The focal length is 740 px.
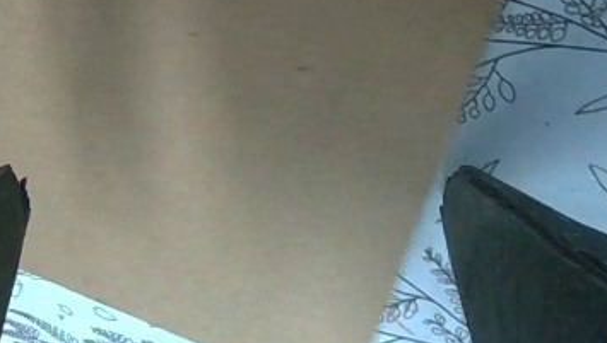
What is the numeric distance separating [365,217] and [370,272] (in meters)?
0.01

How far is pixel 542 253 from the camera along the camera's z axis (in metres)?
0.11

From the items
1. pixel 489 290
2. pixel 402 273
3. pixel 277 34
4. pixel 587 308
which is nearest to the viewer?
pixel 587 308

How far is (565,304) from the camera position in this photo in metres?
0.10

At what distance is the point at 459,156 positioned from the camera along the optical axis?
0.15 meters

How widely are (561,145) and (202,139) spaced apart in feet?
0.25

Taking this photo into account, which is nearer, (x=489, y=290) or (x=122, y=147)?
(x=489, y=290)

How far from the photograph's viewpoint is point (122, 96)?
0.17m

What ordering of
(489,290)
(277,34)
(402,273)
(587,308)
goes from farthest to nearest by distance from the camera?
(402,273), (277,34), (489,290), (587,308)

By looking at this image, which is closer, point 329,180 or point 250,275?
point 329,180

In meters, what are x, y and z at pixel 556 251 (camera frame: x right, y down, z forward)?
(0.033, 0.010, 0.102)

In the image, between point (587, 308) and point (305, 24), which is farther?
point (305, 24)

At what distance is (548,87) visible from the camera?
0.14m

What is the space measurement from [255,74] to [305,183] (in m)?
0.03

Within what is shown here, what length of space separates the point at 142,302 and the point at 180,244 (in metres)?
0.03

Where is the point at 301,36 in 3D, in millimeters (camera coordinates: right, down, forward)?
(-1, -27, 148)

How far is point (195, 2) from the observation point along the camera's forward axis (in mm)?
150

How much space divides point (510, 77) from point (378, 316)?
0.225 ft

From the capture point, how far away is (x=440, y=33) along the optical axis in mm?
140

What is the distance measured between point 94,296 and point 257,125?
7.9 centimetres

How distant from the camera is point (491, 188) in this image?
0.13 m

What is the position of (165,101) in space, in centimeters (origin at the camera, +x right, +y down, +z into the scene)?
(-3.2, -1.6, 16.5)

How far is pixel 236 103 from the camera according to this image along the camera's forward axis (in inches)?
6.30
